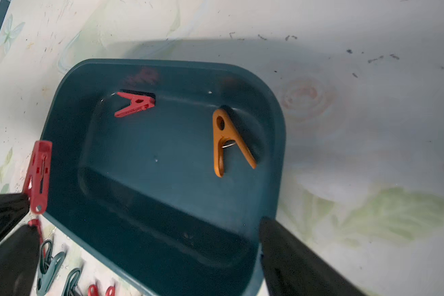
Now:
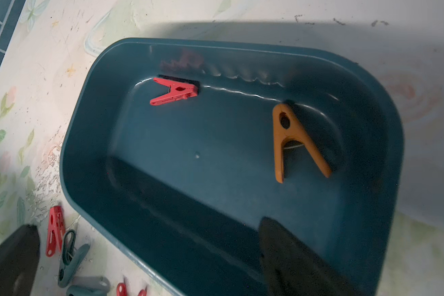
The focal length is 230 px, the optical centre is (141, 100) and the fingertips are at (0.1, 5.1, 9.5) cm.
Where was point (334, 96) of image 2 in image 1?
[253, 101]
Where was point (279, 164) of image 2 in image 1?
[217, 161]
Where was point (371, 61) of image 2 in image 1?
[285, 69]
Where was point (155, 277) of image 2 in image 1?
[123, 275]
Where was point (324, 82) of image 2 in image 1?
[244, 91]
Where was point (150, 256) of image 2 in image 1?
[117, 256]
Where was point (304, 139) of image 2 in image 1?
[236, 137]
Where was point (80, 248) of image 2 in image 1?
[56, 257]
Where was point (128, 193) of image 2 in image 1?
[98, 200]
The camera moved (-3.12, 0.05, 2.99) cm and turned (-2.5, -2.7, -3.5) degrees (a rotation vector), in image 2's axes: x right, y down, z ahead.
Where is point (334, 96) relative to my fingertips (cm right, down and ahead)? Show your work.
Same point in image 1: (253, 101)
Lens distortion: small
With the camera's turn undone = (253, 101) rotated by (2.5, 2.7, 3.5) degrees = (267, 98)
Disparity in x = 267 − 334 = -67 px
Pixels from centre = 267 − 141 = 126 px
Depth = (focal length × move right − pixels from centre × move ahead) / disparity = (230 × (-3.12) − 126 × 2.99) / (-67) = (-717.6 − 376.74) / (-67) = -1094.34 / (-67) = 16.3 cm
Right of the camera = (x − centre x) × depth / focal length = (334 − 141) × 16.3 / 230 = 13.7 cm
Down from the camera = (y − centre y) × depth / focal length = (96 − 100) × 16.3 / 230 = -0.3 cm
From the fingertips = (right, down, depth) − fingertips = (13.7, -0.3, 16.3) − (0.1, 5.1, 9.5) = (13.6, -5.4, 6.8) cm
Would closing now pinch that exact spot? no
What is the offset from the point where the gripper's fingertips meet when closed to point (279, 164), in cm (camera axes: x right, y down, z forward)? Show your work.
Same point in image 1: (217, 161)
Lens distortion: small
With the camera's turn undone = (217, 161) rotated by (2.5, 2.7, 3.5) degrees = (225, 156)
Disparity in x = 225 − 279 = -54 px
Pixels from centre = 225 − 141 = 84 px
Depth = (focal length × move right − pixels from centre × move ahead) / disparity = (230 × (-3.12) − 84 × 2.99) / (-54) = (-717.6 − 251.16) / (-54) = -968.76 / (-54) = 17.9 cm
Right of the camera ≈ 10.7 cm
Down from the camera ≈ 4.6 cm
From the fingertips = (right, down, depth) − fingertips = (10.7, 4.6, 17.9) − (0.1, 5.1, 9.5) = (10.6, -0.5, 8.4) cm
Would closing now pinch that exact spot? no
